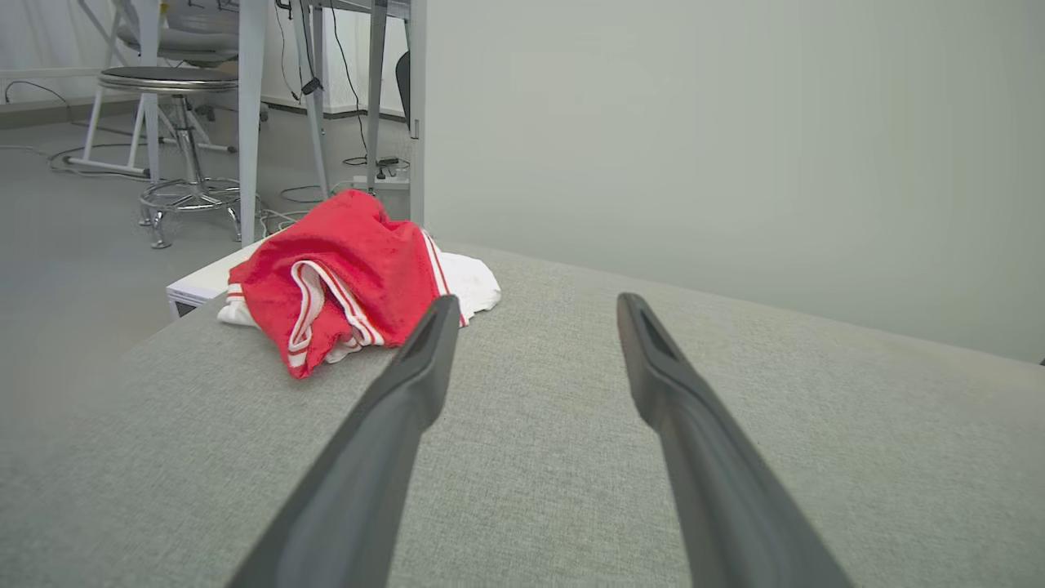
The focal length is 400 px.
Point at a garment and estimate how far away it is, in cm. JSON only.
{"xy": [339, 282], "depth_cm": 29.5}
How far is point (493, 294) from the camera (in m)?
0.375
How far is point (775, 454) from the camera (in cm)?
26.5
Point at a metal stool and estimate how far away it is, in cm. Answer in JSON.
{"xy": [197, 193], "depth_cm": 117.0}
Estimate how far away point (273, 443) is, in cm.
23.6
